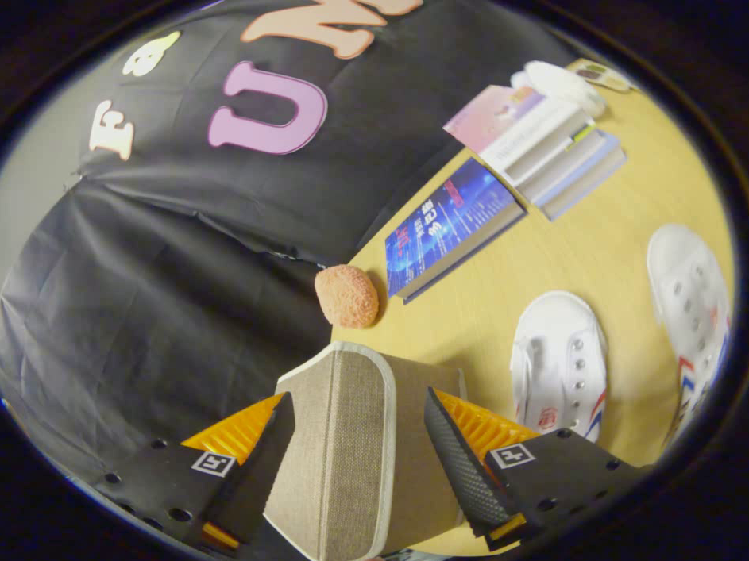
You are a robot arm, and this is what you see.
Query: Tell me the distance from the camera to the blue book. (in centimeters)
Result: 34.7
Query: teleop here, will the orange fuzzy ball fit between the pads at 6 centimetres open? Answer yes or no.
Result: no
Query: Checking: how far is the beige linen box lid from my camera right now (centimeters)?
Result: 16.3
